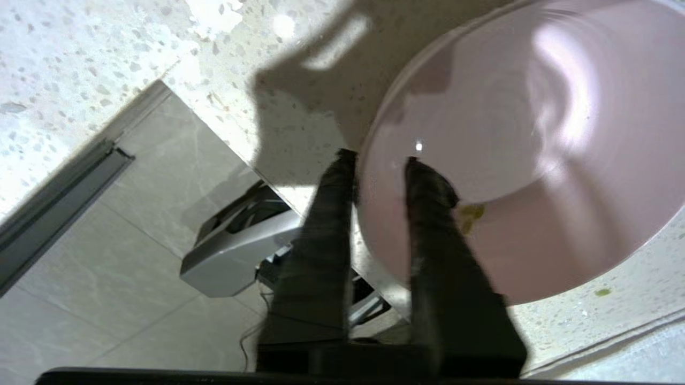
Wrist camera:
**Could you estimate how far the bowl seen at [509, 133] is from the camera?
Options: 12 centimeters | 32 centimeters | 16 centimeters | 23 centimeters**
16 centimeters

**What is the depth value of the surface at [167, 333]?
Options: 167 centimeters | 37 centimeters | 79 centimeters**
167 centimeters

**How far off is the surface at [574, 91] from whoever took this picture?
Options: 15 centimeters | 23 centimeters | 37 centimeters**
15 centimeters

